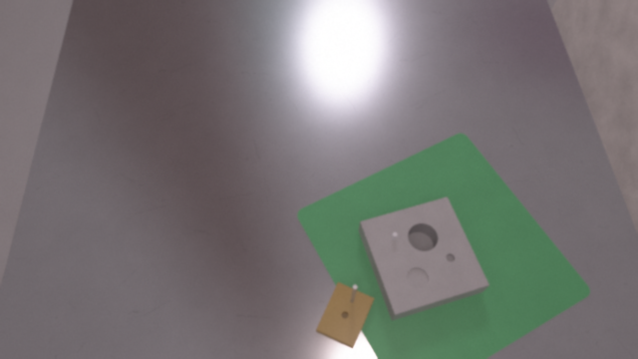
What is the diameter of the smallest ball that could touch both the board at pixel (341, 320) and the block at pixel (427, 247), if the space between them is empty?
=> 1.3 cm
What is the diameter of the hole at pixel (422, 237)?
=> 3.7 cm
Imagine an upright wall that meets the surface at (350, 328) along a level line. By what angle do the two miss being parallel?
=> 90°
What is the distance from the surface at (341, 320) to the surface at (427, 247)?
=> 14.7 cm
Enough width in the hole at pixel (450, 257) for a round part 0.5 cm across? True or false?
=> true
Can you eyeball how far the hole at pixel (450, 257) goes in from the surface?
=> 0.6 cm
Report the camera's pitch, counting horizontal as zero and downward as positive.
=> 61°
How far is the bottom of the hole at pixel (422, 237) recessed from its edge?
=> 2.9 cm
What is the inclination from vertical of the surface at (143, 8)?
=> 90°
